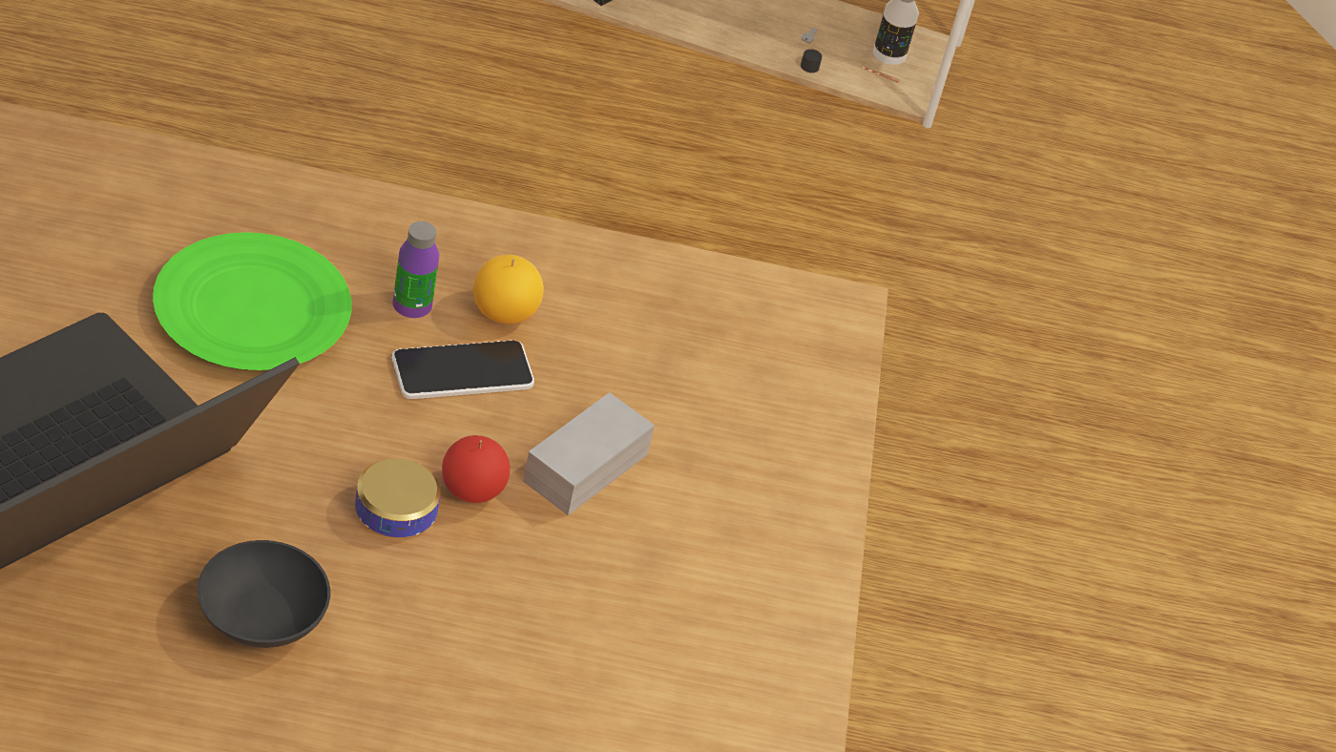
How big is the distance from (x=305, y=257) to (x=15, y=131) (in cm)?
38.3

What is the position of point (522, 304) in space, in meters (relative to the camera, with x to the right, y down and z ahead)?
(-0.159, -0.078, 2.861)

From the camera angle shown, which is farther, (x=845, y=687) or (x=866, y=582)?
(x=866, y=582)

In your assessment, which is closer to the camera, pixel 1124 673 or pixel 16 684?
pixel 16 684

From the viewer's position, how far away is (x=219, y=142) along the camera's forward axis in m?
3.989

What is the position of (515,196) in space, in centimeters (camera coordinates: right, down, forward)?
(-23.4, -27.6, 401.7)

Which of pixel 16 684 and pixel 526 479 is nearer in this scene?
pixel 16 684

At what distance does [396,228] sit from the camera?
9.782ft

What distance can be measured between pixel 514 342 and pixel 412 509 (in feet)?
0.987

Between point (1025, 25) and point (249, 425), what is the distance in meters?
2.269

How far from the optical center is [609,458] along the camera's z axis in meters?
2.722

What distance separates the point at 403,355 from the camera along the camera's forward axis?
9.287 feet

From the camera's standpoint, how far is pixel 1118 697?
351.5 cm

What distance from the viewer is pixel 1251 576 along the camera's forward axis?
3.713 m

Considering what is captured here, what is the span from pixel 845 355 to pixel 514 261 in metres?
0.394

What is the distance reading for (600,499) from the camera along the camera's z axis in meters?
2.743

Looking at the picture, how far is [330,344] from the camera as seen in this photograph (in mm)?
2815

